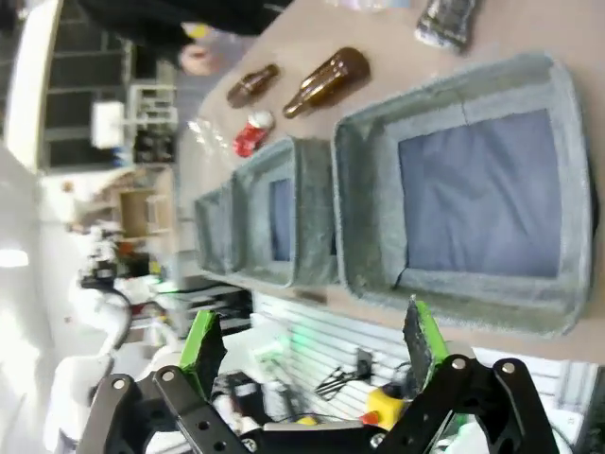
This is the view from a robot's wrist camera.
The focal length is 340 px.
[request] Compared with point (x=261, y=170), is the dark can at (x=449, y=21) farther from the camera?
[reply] nope
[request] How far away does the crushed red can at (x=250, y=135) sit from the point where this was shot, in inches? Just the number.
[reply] 28.4
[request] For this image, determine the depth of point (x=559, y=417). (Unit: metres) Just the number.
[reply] 0.351
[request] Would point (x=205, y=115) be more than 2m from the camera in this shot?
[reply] nope
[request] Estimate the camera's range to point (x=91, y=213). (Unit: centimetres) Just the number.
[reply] 453.2
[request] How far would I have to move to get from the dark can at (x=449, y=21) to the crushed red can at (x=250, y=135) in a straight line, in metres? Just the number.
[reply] 0.507
